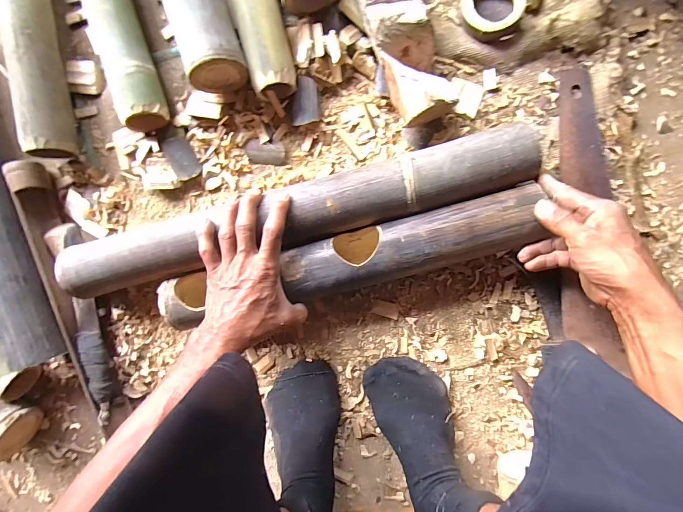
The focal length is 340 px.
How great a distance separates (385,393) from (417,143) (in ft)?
1.12

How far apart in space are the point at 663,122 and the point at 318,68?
18.13 inches

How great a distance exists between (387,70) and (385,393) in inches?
16.38

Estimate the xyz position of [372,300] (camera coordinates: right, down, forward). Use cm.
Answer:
(4.4, 6.3, 48.8)

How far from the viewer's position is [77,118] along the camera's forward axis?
0.47 meters

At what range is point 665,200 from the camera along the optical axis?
455 mm

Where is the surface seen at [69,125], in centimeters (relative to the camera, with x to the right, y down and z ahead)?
(-36.0, -17.2, 45.0)

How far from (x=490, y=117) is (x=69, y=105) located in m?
0.56

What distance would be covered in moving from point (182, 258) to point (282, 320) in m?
0.15

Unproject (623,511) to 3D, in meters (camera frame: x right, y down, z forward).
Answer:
(0.182, 0.165, 0.221)

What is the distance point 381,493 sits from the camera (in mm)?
503

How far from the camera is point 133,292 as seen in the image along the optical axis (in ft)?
1.65

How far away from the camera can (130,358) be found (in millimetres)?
503

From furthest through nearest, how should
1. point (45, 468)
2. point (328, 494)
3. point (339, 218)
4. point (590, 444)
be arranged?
point (45, 468), point (328, 494), point (339, 218), point (590, 444)

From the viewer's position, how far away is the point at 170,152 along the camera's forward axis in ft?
1.52

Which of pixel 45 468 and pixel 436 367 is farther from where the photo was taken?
pixel 45 468

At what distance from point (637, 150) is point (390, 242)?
35.7 centimetres

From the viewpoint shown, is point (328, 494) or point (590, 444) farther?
point (328, 494)

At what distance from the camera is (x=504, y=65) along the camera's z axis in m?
0.44

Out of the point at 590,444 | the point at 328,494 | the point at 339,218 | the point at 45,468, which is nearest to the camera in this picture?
the point at 590,444

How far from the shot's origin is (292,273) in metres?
0.42

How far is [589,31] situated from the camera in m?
0.43
